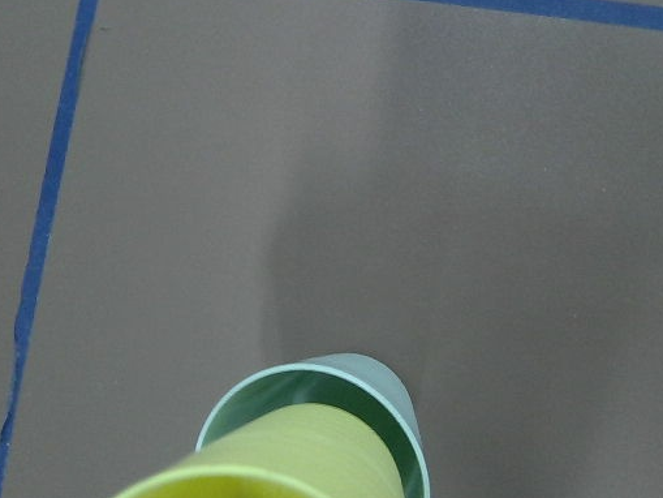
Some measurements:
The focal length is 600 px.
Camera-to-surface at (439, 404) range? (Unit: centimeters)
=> 27.1cm.
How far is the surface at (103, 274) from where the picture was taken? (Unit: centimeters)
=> 30.2cm.
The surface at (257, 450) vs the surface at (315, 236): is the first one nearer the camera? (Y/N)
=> Y.
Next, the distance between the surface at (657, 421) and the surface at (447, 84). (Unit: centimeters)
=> 17.3cm.
